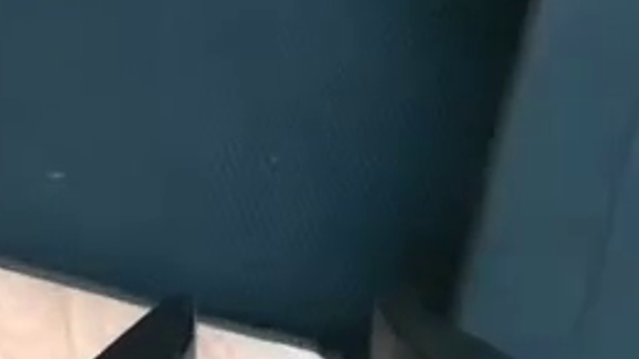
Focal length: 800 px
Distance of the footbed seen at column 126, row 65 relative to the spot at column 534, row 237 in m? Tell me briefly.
Close to 0.077 metres.

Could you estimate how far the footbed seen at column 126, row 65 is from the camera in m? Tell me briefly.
Maybe 0.147 metres.

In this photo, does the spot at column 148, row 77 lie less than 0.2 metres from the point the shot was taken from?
Yes

